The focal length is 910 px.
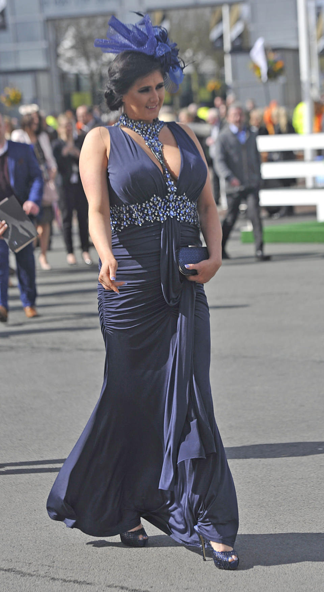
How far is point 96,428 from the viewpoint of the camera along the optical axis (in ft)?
11.6

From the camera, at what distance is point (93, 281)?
1110 cm

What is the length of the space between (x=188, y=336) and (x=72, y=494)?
768 mm

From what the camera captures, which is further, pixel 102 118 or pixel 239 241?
pixel 239 241

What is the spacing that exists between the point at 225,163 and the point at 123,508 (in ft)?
28.4

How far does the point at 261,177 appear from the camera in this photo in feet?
39.1

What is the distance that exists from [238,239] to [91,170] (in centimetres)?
1136

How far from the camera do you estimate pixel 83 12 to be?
33.4 m

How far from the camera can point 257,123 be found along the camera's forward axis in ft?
64.5

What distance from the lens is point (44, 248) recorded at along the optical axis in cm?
1252

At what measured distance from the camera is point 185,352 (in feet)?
11.2

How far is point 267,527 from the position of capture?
3.75m

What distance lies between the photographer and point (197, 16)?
158 feet

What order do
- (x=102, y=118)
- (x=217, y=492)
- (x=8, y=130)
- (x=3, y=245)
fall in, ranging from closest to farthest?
(x=217, y=492), (x=102, y=118), (x=3, y=245), (x=8, y=130)

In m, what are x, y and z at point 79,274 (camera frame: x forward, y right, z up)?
(11.80, -1.07, 0.28)

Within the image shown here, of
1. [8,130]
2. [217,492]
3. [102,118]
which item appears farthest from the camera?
[8,130]

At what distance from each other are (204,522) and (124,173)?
1.34 meters

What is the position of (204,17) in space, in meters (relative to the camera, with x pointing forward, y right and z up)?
(48.62, 2.27, 14.87)

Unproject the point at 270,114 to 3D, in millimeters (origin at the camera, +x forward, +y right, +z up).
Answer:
(19906, 2383, 3976)

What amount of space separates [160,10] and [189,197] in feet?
105

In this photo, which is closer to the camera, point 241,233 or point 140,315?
point 140,315

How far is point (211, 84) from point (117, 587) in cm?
3123

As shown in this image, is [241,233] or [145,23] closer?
[145,23]
